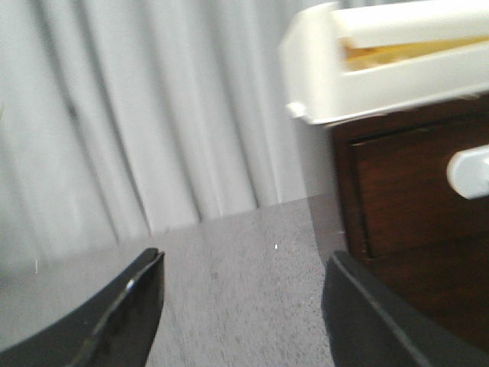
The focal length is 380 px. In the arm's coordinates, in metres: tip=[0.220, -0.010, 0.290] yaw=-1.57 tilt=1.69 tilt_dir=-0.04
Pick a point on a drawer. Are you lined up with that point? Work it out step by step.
Drawer: at (411, 209)
Going straight down, the gripper lands: below the picture
Gap right in the picture ~ 0.100 m
Gap up in the picture ~ 0.123 m
Picture right, in the arm's axes = (cos(yaw), sin(yaw)) = (cos(-1.57), sin(-1.57)) = (0.001, -1.000)
Picture up, in the arm's axes = (-sin(yaw), cos(yaw)) = (1.000, 0.001)
Move = gap right * picture right + gap up * picture up = 0.100 * (0.001, -1.000) + 0.123 * (1.000, 0.001) = (0.123, -0.100) m
New position = tip + move = (0.220, -0.010) + (0.123, -0.100) = (0.343, -0.110) m
Length of the move = sqrt(0.123**2 + (-0.100)**2) = 0.159 m
Lined up (within 0.02 m)? 0.159 >= 0.02, so no
